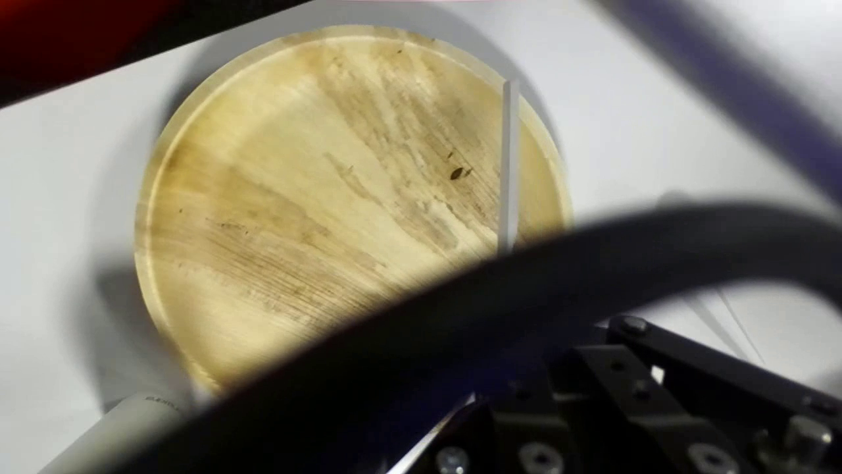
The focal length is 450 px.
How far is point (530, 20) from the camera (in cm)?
27.4
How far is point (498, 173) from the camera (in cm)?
28.6
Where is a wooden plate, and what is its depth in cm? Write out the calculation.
Position in the image: (283, 184)
Edge pixels: (137, 272), (499, 89)
Apparent size = √((499 - 137)² + (272 - 89)²) = 406 px
Physical size ≈ 22.8 cm
Depth = focal length · physical size / apparent size = 450 · 22.8 / 406 = 25.3 cm
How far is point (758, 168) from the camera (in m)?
0.314
